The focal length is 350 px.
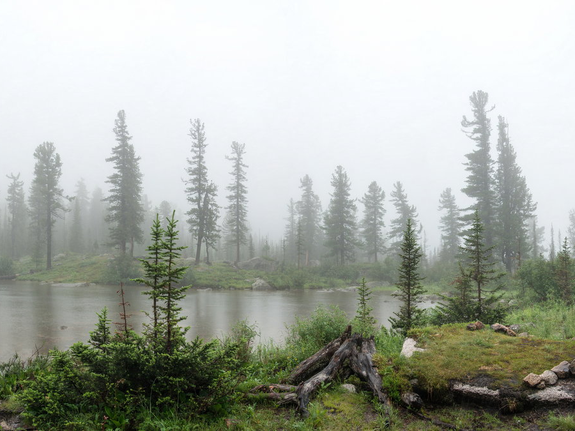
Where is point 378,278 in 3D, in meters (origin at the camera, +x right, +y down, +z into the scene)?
(11.32, 7.83, 42.11)

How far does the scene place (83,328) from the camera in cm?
1483

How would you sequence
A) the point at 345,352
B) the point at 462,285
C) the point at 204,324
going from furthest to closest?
1. the point at 204,324
2. the point at 462,285
3. the point at 345,352

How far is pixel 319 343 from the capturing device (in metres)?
8.49

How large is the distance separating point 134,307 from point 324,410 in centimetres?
1771

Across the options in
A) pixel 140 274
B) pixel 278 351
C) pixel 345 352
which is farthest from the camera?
pixel 140 274

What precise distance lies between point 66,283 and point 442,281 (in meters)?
38.8

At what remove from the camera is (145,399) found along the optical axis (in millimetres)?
4723

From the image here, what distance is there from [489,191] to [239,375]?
3994 centimetres

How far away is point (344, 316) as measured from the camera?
951 cm

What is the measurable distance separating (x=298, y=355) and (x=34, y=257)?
189 feet

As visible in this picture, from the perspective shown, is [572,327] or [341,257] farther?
[341,257]

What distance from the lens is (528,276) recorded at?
17.5 meters

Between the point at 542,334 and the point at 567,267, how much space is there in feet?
29.2

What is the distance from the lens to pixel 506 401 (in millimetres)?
4632

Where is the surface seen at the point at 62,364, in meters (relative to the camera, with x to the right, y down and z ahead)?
(-3.01, 2.02, 4.95)

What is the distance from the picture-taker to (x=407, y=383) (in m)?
5.37

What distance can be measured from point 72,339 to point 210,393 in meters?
10.3

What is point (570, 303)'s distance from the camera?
45.6 feet

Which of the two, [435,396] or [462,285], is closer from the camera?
[435,396]

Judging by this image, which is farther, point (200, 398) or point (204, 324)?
point (204, 324)

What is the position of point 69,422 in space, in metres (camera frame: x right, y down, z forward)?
(-2.60, 2.48, 4.38)

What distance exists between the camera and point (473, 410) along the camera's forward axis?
475 cm
